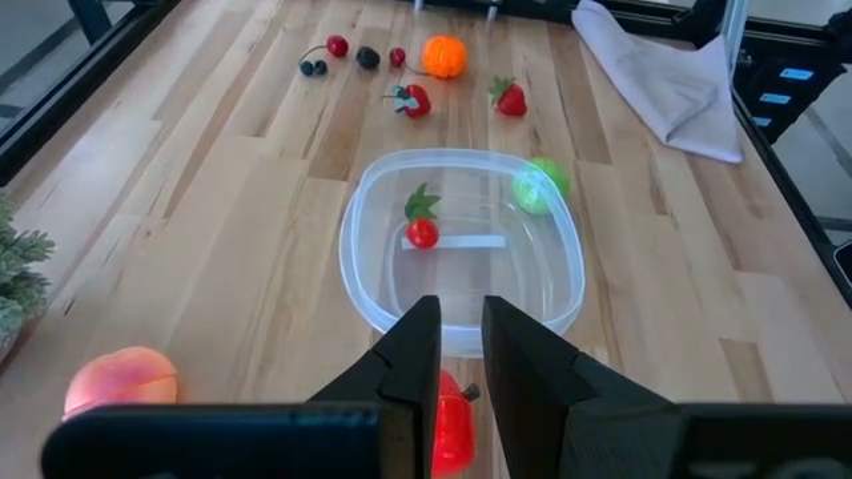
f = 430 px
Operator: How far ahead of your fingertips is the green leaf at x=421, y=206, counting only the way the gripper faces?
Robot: 27 centimeters
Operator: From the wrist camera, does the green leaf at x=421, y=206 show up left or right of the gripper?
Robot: left
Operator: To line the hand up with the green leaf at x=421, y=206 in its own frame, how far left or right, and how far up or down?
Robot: 2 centimeters to the left / 4 centimeters down
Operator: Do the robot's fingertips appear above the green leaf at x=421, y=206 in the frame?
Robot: no
